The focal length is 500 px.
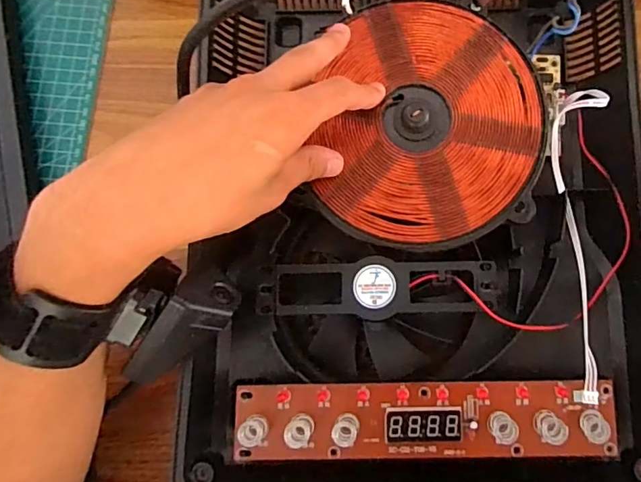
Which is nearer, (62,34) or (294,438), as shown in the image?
(294,438)

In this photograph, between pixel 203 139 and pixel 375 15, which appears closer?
pixel 203 139

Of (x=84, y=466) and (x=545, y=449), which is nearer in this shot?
(x=545, y=449)

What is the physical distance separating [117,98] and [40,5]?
3.49 inches

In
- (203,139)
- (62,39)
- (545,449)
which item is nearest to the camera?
(203,139)

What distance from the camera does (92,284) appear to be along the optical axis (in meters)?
0.215

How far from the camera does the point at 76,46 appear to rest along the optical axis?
0.388 metres

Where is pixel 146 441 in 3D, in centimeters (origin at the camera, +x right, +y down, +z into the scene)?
(-10.6, 12.6, 35.3)

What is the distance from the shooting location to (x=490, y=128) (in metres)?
0.289

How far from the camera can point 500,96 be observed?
289mm

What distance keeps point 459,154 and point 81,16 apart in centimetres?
29.8

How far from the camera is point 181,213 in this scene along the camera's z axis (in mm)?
217

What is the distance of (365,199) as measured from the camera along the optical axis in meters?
0.299

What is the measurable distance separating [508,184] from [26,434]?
272 mm

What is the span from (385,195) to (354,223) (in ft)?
0.082

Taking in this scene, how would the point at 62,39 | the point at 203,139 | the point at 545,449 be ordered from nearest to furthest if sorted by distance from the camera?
the point at 203,139
the point at 545,449
the point at 62,39

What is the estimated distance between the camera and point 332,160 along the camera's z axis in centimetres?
29.1

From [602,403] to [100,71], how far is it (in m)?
0.402

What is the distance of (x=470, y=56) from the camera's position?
0.295 m

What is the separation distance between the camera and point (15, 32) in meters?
0.387

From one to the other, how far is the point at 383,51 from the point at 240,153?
0.134 metres

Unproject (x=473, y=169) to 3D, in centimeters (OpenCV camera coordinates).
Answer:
(9.3, -4.4, 28.9)

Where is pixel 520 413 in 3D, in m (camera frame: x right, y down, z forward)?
(0.112, 0.095, 0.272)
